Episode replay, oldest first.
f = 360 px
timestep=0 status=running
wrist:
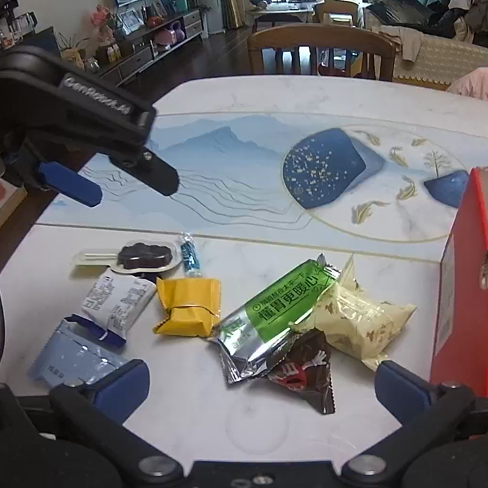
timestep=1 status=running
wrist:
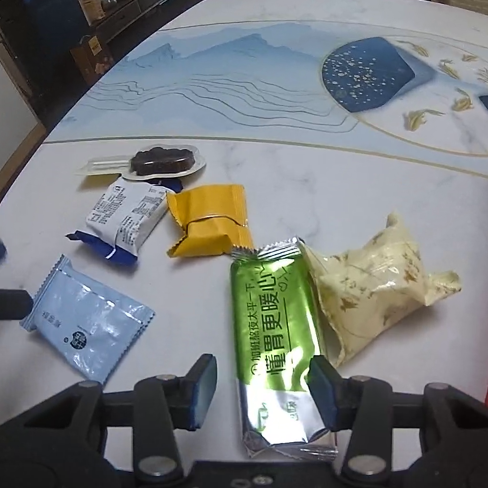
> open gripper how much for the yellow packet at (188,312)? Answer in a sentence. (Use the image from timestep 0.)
Side to side, the width of the yellow packet at (188,312) is about 0.049 metres.
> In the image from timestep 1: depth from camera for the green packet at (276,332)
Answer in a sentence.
Measured from the camera, the green packet at (276,332) is 0.165 metres away.
